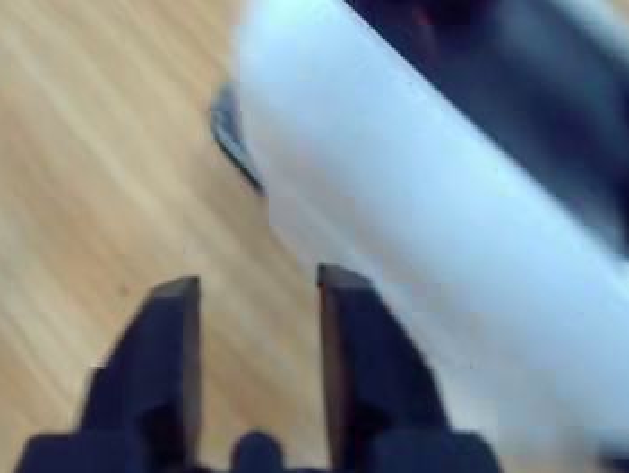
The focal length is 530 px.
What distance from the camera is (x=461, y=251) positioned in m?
0.175

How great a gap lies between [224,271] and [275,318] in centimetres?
4.8

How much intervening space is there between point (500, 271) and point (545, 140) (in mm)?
39

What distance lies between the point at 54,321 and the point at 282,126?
0.239 metres

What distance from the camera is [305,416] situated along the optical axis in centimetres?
34.1

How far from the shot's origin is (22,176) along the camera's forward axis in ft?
1.228

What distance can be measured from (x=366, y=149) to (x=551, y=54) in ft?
0.189

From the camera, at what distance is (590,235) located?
0.509 feet

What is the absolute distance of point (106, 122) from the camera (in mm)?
390

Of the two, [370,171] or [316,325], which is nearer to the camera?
[370,171]

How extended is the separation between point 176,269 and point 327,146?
0.202 meters

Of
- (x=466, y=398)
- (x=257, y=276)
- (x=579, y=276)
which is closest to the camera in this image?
(x=579, y=276)

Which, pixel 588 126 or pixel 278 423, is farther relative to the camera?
pixel 278 423

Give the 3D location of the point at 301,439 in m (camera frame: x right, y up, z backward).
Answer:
(-0.007, -0.133, -0.336)

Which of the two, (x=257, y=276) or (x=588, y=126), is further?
(x=257, y=276)

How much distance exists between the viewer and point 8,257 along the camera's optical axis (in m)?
0.358

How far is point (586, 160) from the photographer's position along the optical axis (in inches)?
6.32

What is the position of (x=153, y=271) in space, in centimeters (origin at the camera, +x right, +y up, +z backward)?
(-11.2, -2.4, -36.1)

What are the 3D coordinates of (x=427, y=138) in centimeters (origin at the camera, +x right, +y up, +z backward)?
(3.3, 2.9, -16.9)

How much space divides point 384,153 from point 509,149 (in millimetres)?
37

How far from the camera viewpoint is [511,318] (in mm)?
174

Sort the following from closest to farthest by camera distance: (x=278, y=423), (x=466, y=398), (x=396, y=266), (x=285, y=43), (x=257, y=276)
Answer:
(x=285, y=43) → (x=396, y=266) → (x=466, y=398) → (x=278, y=423) → (x=257, y=276)

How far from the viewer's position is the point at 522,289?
16.7 centimetres
